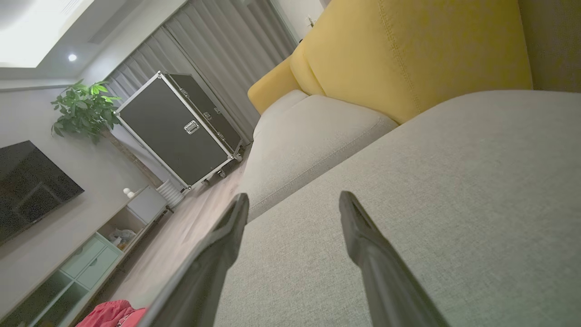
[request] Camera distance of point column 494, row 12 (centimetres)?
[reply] 43.5 centimetres
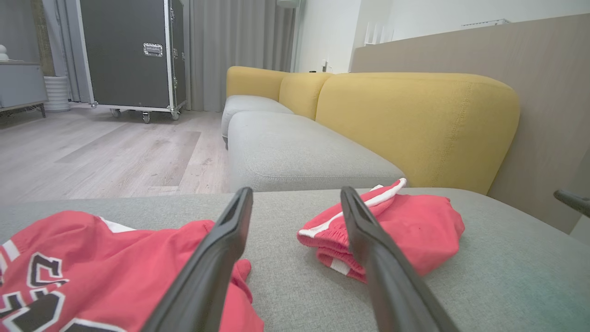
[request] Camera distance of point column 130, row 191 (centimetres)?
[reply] 104.1 centimetres
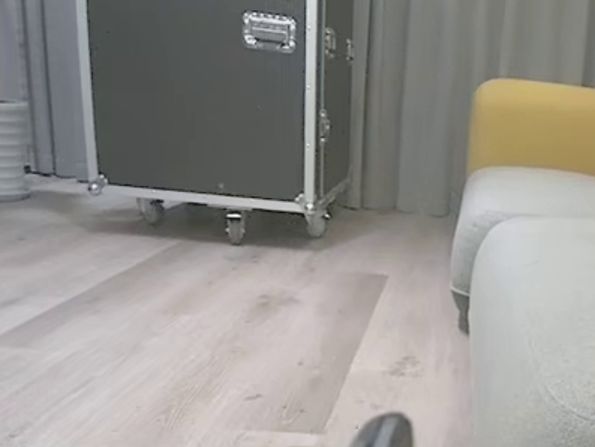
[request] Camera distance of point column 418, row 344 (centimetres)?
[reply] 172.8 centimetres
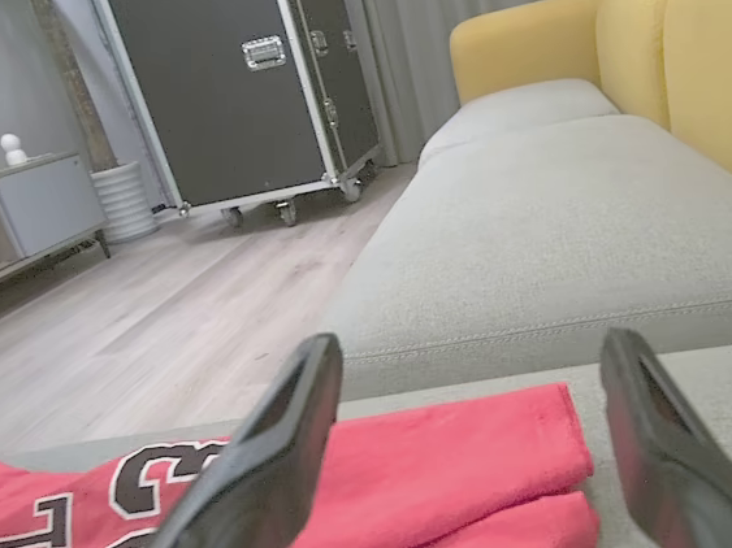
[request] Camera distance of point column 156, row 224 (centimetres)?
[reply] 346.0 centimetres
